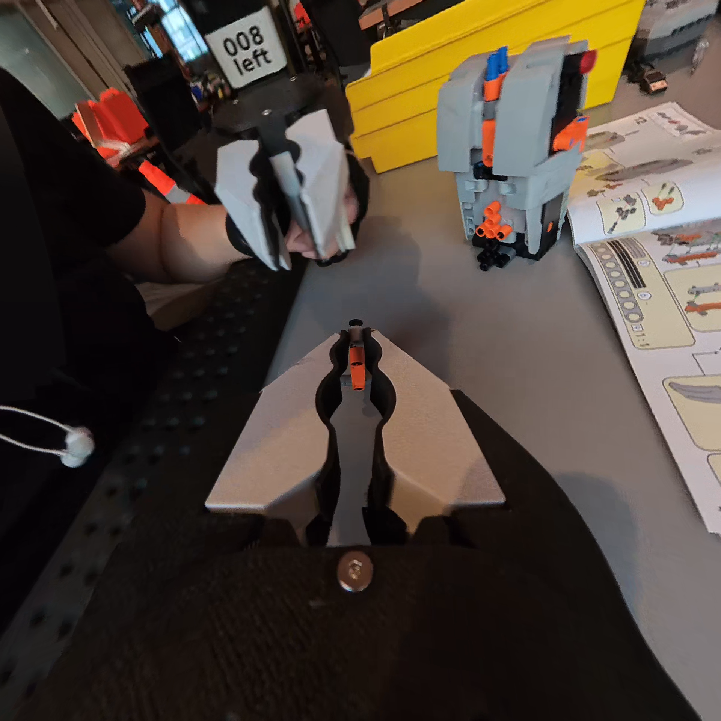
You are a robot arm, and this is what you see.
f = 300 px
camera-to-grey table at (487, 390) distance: 18 cm.
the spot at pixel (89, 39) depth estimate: 451 cm.
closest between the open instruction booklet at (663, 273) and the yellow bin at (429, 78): The open instruction booklet.
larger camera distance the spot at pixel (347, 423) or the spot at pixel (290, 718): The spot at pixel (347, 423).
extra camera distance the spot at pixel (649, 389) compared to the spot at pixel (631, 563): 3 cm.
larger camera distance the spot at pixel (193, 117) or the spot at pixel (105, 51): The spot at pixel (105, 51).
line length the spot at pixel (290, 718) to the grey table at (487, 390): 16 cm.
